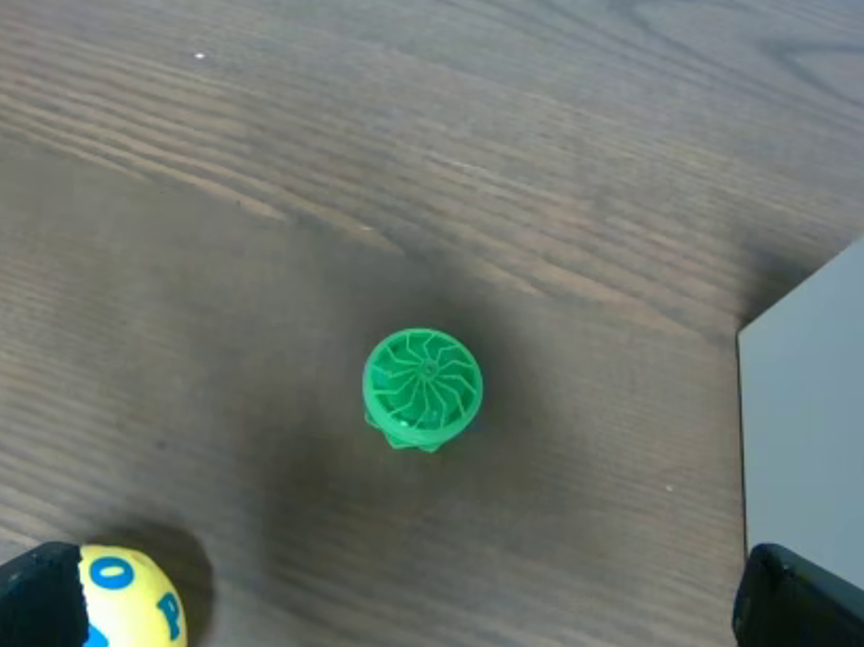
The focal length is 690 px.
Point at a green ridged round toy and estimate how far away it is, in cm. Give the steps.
Position in the image: (418, 388)
Edges: (378, 430), (464, 343)
Size in pixels = sqrt((464 - 378)**2 + (430 - 343)**2) = 122 px
Real size ~ 5.4 cm
Depth = focal length * real size / size in pixels = 690 * 5.4 / 122 = 30.5 cm
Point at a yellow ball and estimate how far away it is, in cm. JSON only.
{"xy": [133, 614], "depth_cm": 21.2}
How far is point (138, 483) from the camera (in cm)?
28.4
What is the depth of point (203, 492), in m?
0.286
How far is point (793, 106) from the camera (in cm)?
44.2
